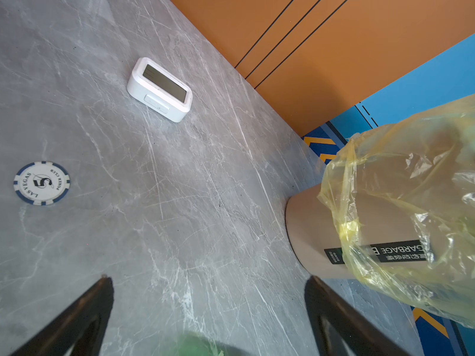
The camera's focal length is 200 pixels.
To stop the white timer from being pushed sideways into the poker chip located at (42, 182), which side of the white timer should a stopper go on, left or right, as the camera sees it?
Left.
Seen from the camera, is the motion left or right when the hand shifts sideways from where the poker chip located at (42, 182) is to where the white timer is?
Right.
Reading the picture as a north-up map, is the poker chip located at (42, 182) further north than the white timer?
No.
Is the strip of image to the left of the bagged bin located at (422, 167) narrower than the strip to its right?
No.
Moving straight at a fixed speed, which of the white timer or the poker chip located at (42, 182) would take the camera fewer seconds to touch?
The poker chip.
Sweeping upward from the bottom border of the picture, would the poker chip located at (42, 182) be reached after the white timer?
No.
